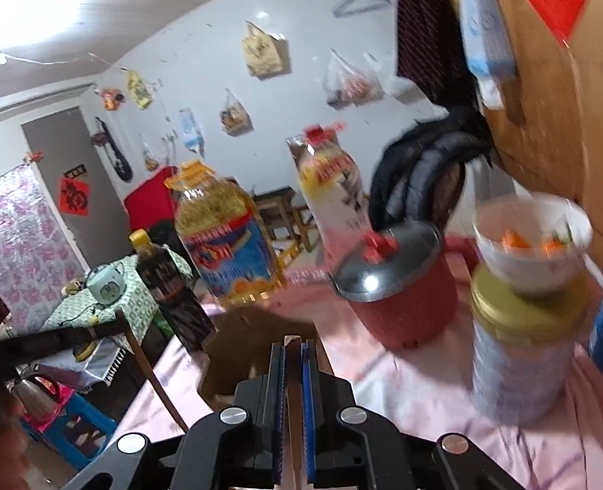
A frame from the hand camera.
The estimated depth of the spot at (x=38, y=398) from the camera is 94 cm.
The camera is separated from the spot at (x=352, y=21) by 197 cm.
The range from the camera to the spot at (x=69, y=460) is 96 cm.
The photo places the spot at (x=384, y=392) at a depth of 40 cm.
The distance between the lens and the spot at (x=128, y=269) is 196 cm.
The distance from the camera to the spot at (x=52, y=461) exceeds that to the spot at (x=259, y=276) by 60 cm.
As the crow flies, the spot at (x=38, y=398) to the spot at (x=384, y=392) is 144 cm.
